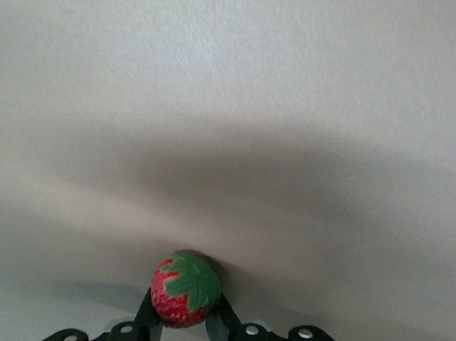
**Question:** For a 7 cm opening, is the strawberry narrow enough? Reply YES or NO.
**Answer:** YES

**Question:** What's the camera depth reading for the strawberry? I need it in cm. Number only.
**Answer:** 12.5

